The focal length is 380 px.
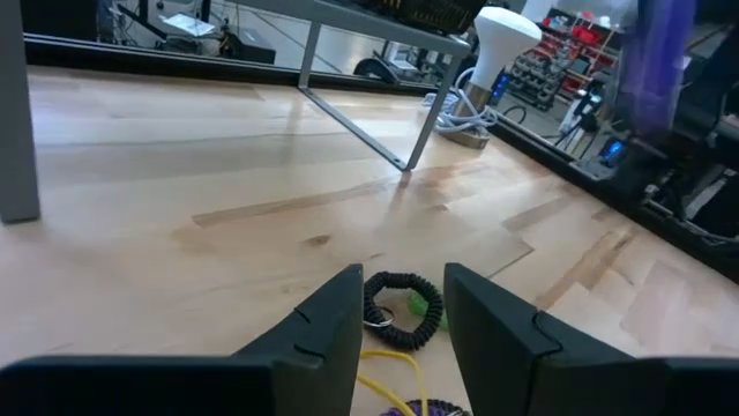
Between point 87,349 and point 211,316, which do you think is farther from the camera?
point 211,316

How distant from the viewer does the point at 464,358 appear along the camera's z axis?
0.09m

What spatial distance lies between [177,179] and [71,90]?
5.55 inches

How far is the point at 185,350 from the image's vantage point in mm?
162

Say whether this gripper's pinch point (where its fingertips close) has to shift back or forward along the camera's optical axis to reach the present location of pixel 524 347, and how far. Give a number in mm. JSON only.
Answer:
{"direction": "back", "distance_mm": 47}

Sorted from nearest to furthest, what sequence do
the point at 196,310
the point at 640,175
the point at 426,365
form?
the point at 196,310 < the point at 426,365 < the point at 640,175

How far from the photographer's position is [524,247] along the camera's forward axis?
35.0 centimetres

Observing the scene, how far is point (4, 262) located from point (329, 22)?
20.6 cm

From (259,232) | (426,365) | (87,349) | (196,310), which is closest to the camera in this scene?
(87,349)

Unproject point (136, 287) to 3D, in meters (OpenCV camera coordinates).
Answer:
(-0.113, 0.036, 0.178)

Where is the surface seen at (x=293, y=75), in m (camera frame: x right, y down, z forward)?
(-0.104, -0.180, 0.494)

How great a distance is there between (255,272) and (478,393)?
158 millimetres

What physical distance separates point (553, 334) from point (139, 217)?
0.22 meters

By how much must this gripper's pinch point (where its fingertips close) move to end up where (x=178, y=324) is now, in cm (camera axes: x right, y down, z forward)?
(-9.9, 3.2, 6.1)

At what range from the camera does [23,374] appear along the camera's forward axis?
3.5 centimetres

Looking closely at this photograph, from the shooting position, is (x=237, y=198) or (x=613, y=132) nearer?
(x=237, y=198)

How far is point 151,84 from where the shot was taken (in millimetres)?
357

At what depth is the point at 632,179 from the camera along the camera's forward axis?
53.6 centimetres

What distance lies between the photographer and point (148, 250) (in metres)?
0.20

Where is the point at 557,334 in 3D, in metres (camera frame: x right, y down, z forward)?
(0.033, 0.022, 0.066)

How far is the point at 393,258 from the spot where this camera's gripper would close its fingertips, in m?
0.16

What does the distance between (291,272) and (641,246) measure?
445 mm

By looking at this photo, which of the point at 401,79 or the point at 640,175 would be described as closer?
the point at 640,175

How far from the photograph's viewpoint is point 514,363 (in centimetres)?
6.7

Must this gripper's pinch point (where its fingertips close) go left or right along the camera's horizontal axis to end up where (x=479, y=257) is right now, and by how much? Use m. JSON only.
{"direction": "right", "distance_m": 0.078}

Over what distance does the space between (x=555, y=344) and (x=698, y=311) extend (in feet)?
1.40

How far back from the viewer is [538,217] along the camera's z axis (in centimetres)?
41.8
